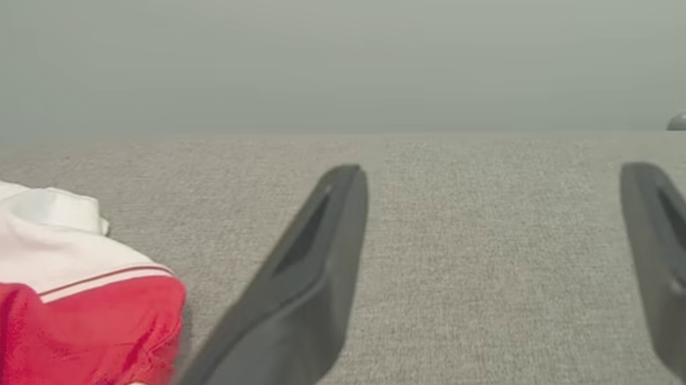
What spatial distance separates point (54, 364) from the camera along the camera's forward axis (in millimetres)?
232

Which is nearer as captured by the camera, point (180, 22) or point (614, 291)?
point (614, 291)

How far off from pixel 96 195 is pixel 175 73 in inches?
14.26

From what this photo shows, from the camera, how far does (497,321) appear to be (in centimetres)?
25.0

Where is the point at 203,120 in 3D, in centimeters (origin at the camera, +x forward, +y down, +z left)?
(73.1, -7.7, 14.3)

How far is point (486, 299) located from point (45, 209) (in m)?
0.203

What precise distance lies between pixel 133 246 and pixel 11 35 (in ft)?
1.570

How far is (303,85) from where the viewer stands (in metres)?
0.694

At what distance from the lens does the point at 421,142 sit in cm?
39.4

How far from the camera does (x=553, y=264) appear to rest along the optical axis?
0.275 meters

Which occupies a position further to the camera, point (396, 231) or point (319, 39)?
point (319, 39)

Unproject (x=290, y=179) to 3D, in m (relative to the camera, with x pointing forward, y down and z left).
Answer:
(0.365, -0.007, 0.026)

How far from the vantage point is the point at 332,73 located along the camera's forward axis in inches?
26.86

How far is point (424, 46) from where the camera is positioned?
0.652 metres

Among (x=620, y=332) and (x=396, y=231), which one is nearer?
(x=620, y=332)

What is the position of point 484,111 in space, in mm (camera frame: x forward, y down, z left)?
(683, -87, -152)

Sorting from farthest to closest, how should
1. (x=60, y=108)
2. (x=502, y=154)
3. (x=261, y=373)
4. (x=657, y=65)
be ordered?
(x=60, y=108)
(x=657, y=65)
(x=502, y=154)
(x=261, y=373)

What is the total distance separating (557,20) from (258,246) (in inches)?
17.39

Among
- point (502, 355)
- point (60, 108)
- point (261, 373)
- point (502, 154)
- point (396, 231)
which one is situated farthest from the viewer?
point (60, 108)

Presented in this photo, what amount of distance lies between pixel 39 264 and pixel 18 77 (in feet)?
1.644

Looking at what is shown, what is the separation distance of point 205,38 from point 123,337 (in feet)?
1.606

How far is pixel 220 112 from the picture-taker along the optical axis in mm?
723

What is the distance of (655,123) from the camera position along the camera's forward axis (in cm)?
66.3
